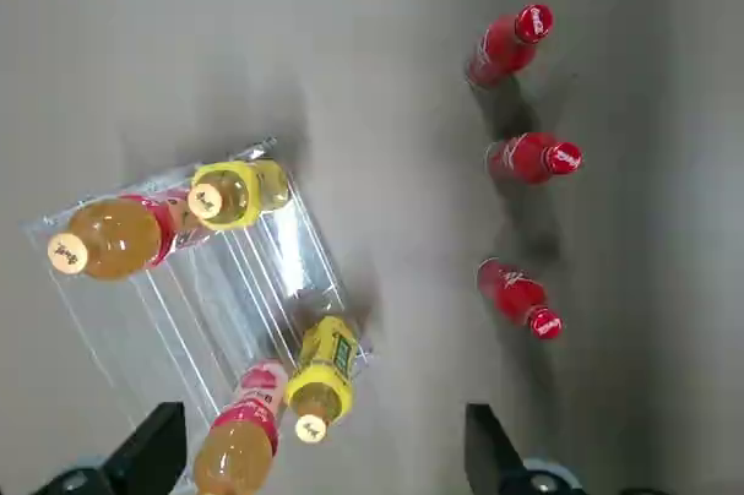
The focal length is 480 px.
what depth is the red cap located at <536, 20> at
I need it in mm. About 382 mm.
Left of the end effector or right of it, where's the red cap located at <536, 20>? The red cap located at <536, 20>? right.
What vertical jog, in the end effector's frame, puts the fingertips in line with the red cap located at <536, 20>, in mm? Just 212 mm up.
